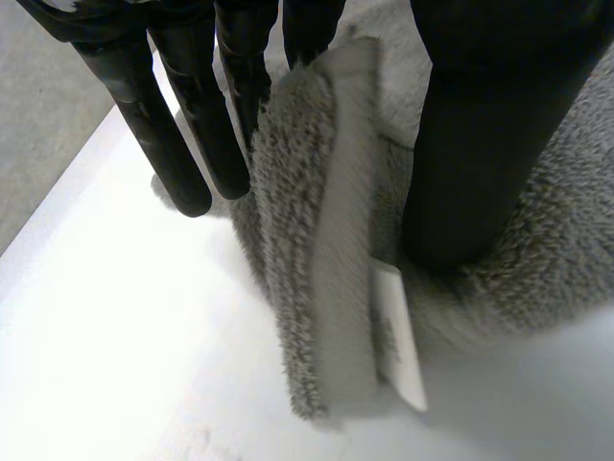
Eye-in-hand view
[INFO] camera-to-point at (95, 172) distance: 0.487m
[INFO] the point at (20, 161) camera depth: 0.558m
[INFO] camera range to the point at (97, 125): 0.613m
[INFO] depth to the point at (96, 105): 0.609m
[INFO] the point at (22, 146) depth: 0.556m
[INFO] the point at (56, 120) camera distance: 0.576m
